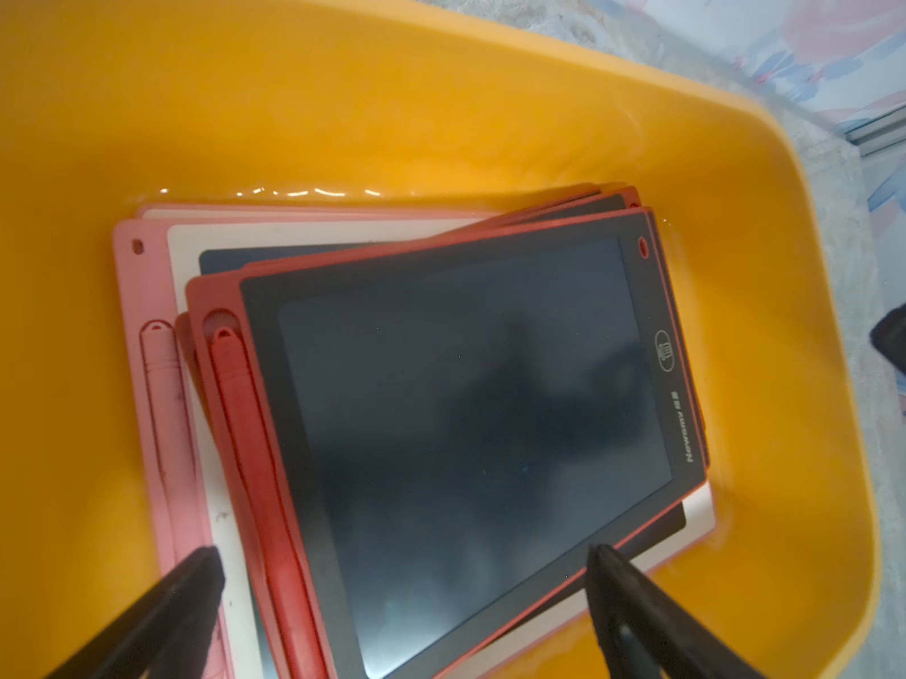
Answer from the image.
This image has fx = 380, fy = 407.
Input: For someone facing the camera, would it be right to tell them the red stylus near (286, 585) is on their right compared to the red tablet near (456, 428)?
Output: Yes.
Input: If someone blew on the red stylus from the side facing the middle of the photo, which way would it drift in the image, left or right?
Output: Left.
